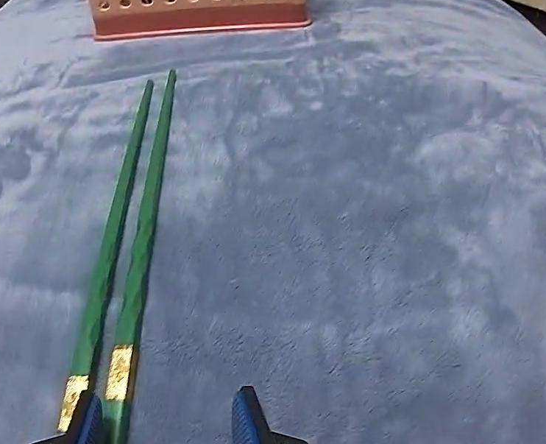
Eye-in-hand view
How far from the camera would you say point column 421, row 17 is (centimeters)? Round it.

39 centimeters.

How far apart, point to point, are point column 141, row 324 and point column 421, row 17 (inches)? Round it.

15 inches.

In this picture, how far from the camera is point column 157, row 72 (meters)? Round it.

0.29 meters.

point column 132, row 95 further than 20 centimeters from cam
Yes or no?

Yes.

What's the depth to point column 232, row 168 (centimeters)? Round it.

21 centimeters.

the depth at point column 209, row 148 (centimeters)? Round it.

22 centimeters.

